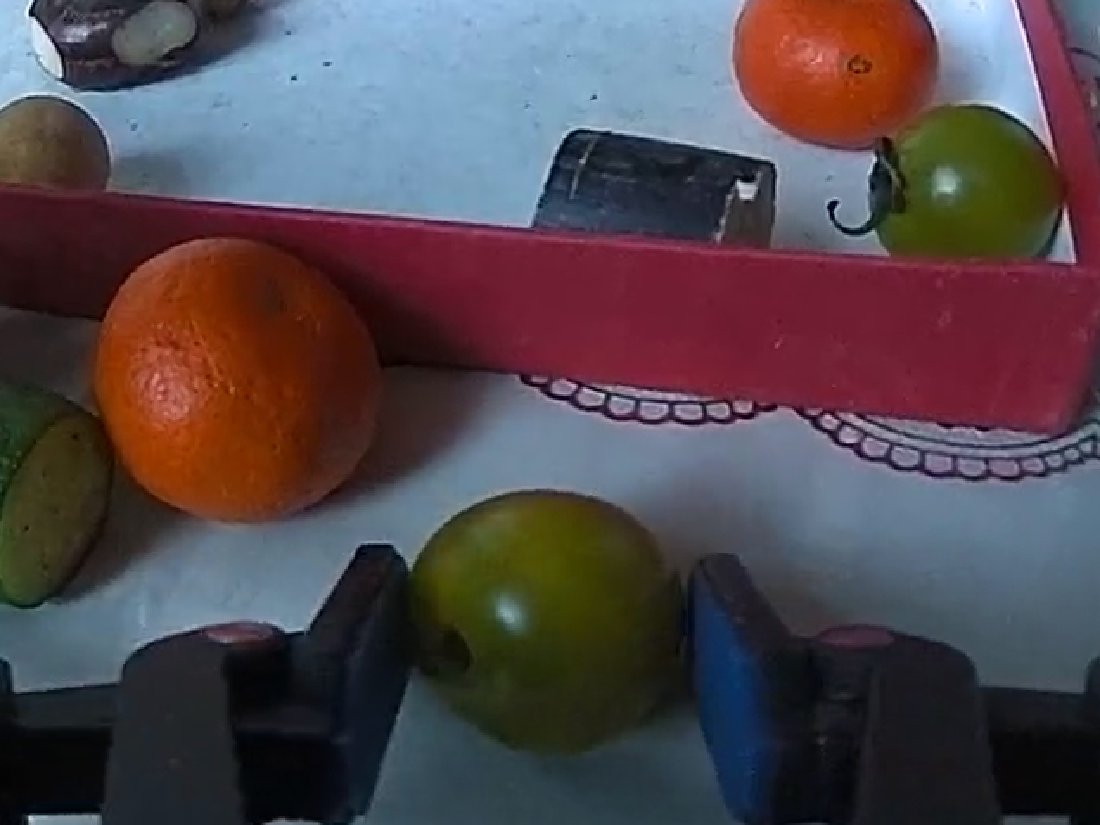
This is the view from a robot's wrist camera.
Query: If the picture were mirrored horizontally, on which side of the green fruit at (x=547, y=602) would the tangerine at (x=239, y=367) show up, left or right?
Result: right
Query: If a person looks straight into the lens, is the green fruit at (x=547, y=602) on their left side relative to the tangerine at (x=239, y=367)?
Result: yes
